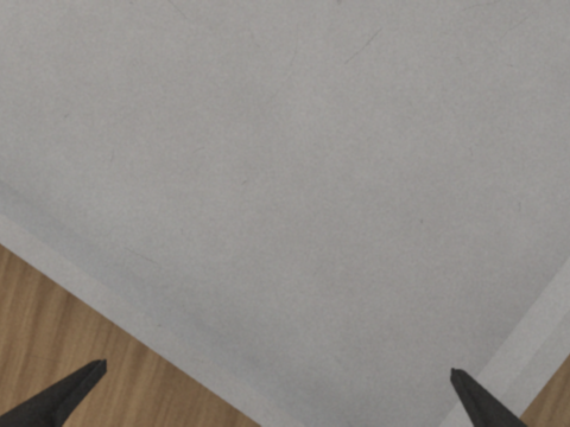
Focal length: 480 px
What distance is the spot at [333, 285] from the camera at? Reply in plain English. -> The camera sees the spot at [333, 285] at a depth of 161 millimetres.
What's the depth to the spot at [29, 341]? Reply in plain English. -> The distance from the camera to the spot at [29, 341] is 181 millimetres.
Checking: how far is the spot at [466, 39] from my camera right now? Reply in plain English. -> The spot at [466, 39] has a depth from the camera of 149 millimetres.
